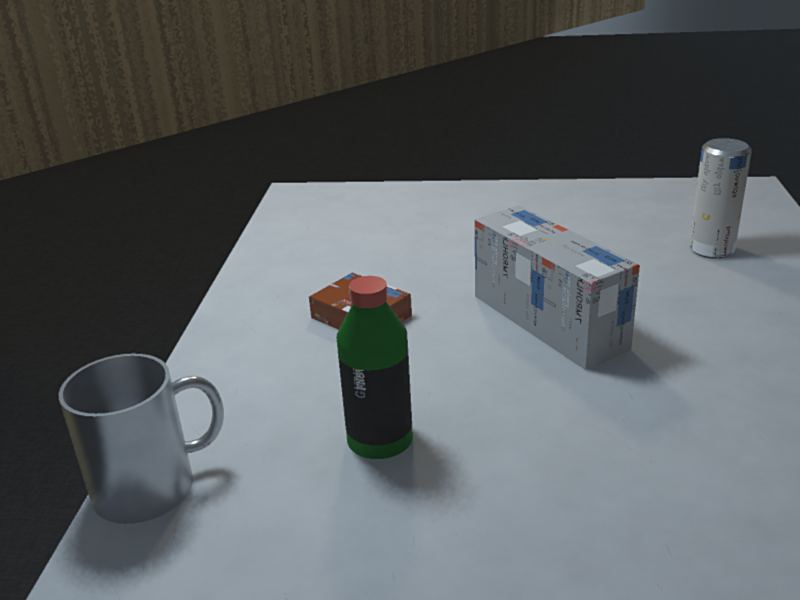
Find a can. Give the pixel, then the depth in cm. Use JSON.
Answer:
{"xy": [719, 197], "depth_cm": 96.6}

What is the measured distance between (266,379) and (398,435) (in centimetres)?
18.0

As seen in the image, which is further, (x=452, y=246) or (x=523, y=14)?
(x=523, y=14)

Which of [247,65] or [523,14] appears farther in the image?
[523,14]

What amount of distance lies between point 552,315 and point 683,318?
0.521ft

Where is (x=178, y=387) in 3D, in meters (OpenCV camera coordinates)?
(-0.177, 0.070, 0.674)

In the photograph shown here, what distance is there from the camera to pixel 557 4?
16.713 feet

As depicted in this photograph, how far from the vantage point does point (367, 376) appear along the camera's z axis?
68.0cm

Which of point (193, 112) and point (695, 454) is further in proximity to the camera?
point (193, 112)

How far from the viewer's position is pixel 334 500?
0.681 metres

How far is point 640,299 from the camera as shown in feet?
3.063

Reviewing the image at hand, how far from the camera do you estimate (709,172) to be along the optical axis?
3.154ft

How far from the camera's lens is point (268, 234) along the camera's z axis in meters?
1.132

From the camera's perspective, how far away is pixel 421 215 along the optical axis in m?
1.161

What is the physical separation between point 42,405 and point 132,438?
1.554 metres

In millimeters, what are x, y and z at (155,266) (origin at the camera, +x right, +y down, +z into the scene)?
(-770, -105, 2654)

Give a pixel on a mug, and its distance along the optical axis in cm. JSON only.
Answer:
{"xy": [136, 439], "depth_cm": 63.5}

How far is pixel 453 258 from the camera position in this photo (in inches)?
41.08

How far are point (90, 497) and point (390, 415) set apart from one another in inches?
9.83
